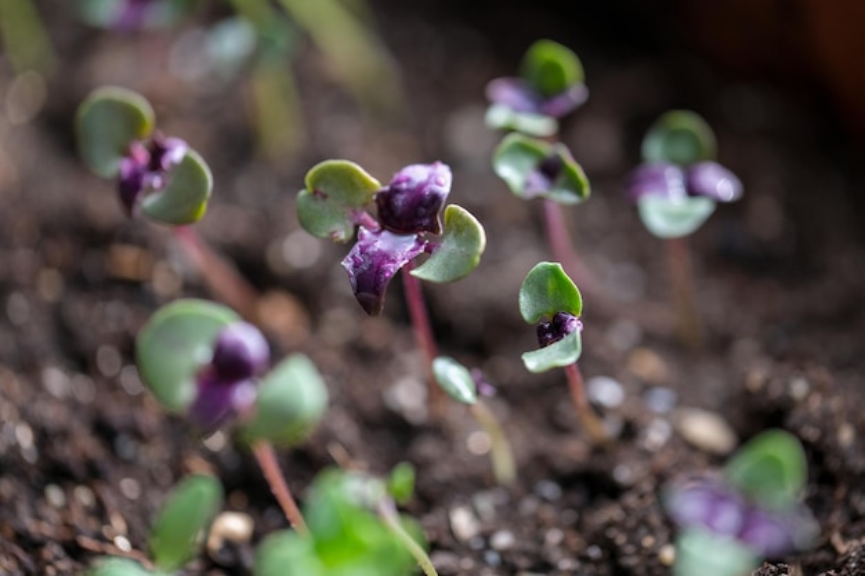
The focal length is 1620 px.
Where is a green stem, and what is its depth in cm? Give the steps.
Location: (684, 293)
Endpoints: (676, 238), (692, 348)
Span in the image = sqrt((692 - 676)^2 + (348 - 238)^2) = 111 px
Actual span: about 1.3 cm
Distance = focal length * actual span / span in the image = 1620 * 1.3 / 111 = 19.0 cm
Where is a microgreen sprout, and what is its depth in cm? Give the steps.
Location: (394, 232)
Endpoints: (314, 166), (455, 279)
Span in the image = sqrt((455 - 314)^2 + (279 - 166)^2) = 181 px
Actual span: about 1.6 cm
Distance = focal length * actual span / span in the image = 1620 * 1.6 / 181 = 14.3 cm
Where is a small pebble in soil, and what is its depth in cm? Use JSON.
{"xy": [705, 430], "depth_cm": 17.0}
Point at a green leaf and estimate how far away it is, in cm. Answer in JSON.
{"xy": [178, 348], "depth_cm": 14.7}
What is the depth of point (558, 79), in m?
0.165
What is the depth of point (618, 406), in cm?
17.3
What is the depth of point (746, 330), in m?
0.184
